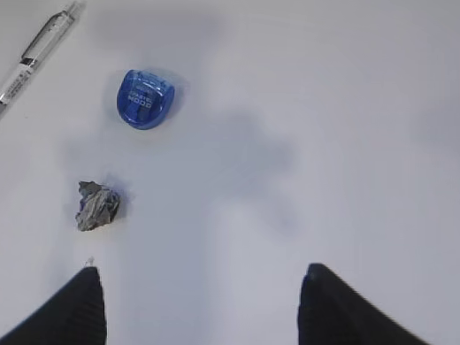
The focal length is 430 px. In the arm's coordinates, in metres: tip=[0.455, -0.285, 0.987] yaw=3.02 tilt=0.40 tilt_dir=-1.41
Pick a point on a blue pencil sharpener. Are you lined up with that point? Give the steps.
Blue pencil sharpener: pixel (144, 99)
Spot straight below the gripper: (224, 211)
Gap right in the image: about -0.056 m
Gap up in the image: about 0.081 m
Image right, in the arm's axes = (cos(yaw), sin(yaw)) = (cos(3.02), sin(3.02)) = (-0.993, 0.121)
Image up, in the arm's axes = (-sin(yaw), cos(yaw)) = (-0.121, -0.993)
Move = gap right * image right + gap up * image up = -0.056 * (-0.993, 0.121) + 0.081 * (-0.121, -0.993) = (0.046, -0.087) m
Target = tip + move = (0.455, -0.285) + (0.046, -0.087) = (0.501, -0.372) m
Length of the move = sqrt(0.046^2 + (-0.087)^2) = 0.098 m
Lined up (within 0.02 m)? 0.098 >= 0.02, so no
